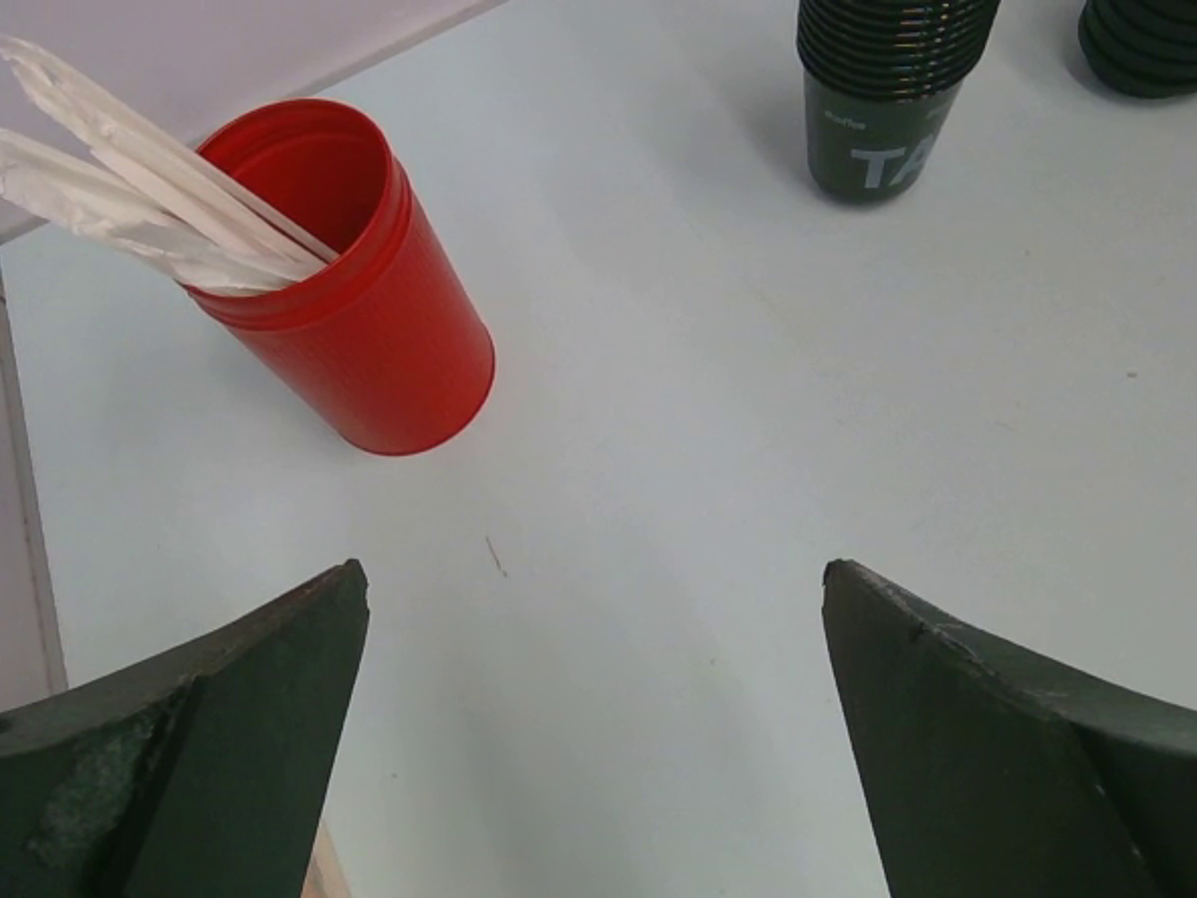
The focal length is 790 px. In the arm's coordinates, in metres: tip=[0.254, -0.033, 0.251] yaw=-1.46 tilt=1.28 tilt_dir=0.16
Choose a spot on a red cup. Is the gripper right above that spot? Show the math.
Red cup: at (380, 342)
Spot straight below the gripper: (686, 724)
Error right in the picture ≈ -0.120 m
Error up in the picture ≈ 0.156 m
Picture right, in the arm's axes = (cos(yaw), sin(yaw)) = (cos(-1.46), sin(-1.46)) = (0.111, -0.994)
Picture up, in the arm's axes = (-sin(yaw), cos(yaw)) = (0.994, 0.111)
Move = error right × picture right + error up × picture up = -0.120 × (0.111, -0.994) + 0.156 × (0.994, 0.111) = (0.142, 0.137) m
Goal = tip + move = (0.254, -0.033) + (0.142, 0.137) = (0.396, 0.104) m
Distance to move = √(0.142² + 0.137²) = 0.197 m
Lined up (within 0.02 m)? 0.197 ≥ 0.02, so no
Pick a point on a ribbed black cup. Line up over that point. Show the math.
Ribbed black cup: at (887, 61)
Spot straight below the gripper: (686, 724)
Error right in the picture ≈ 0.113 m
Error up in the picture ≈ 0.270 m
Picture right, in the arm's axes = (cos(yaw), sin(yaw)) = (cos(-1.46), sin(-1.46)) = (0.111, -0.994)
Picture up, in the arm's axes = (-sin(yaw), cos(yaw)) = (0.994, 0.111)
Move = error right × picture right + error up × picture up = 0.113 × (0.111, -0.994) + 0.270 × (0.994, 0.111) = (0.281, -0.082) m
Goal = tip + move = (0.254, -0.033) + (0.281, -0.082) = (0.535, -0.115) m
Distance to move = √(0.281² + (-0.082)²) = 0.293 m
Lined up already (within 0.02 m)? 0.293 ≥ 0.02, so no
